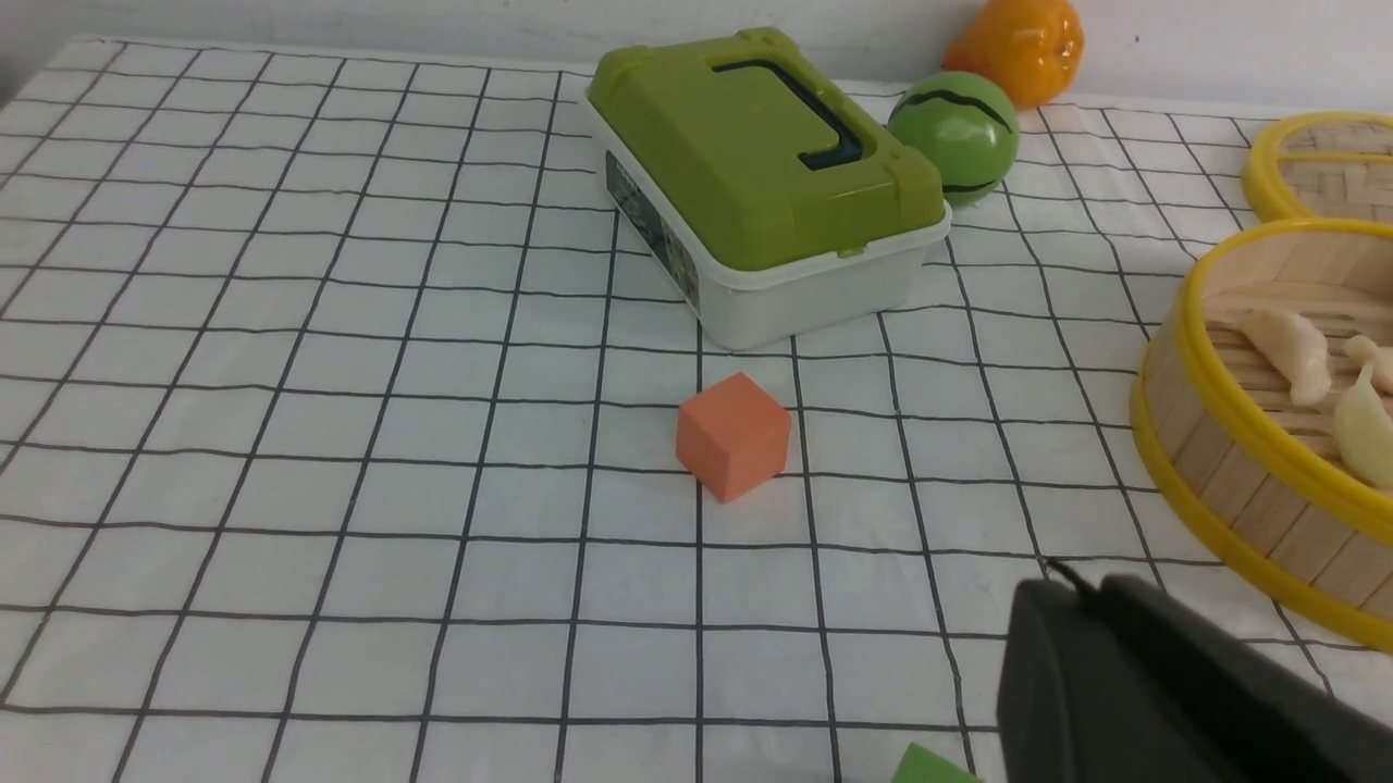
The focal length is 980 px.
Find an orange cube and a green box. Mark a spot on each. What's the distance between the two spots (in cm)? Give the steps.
Orange cube: at (734, 435), depth ≈ 41.0 cm
Green box: at (762, 174), depth ≈ 44.7 cm
Difference across the image ≈ 11.9 cm
Depth difference = 44.7 - 41.0 = 3.7 cm
Distance = sqrt(difference across the image^2 + depth difference^2) = sqrt(11.9^2 + 3.7^2) = 12.5 cm
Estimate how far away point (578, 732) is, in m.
0.35
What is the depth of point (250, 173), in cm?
57.9
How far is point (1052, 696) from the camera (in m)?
0.10
